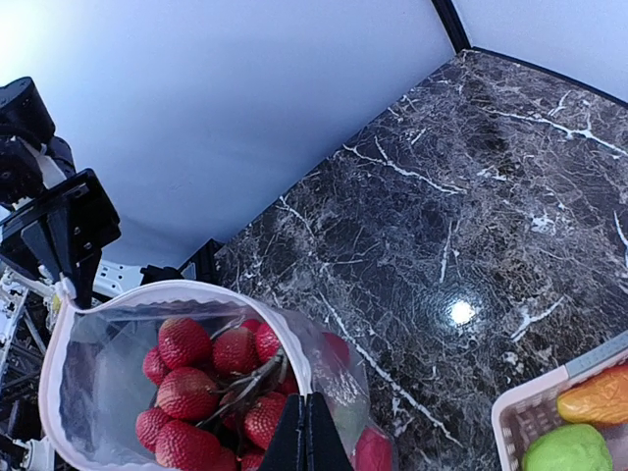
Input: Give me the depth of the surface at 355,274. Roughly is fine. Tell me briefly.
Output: Approximately 18 inches.
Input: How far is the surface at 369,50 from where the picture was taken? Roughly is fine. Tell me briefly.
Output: I'd say 23 inches.
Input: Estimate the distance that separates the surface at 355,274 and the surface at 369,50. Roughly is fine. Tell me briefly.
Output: Somewhere around 17 inches.
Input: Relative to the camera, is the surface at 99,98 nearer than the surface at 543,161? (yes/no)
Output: no
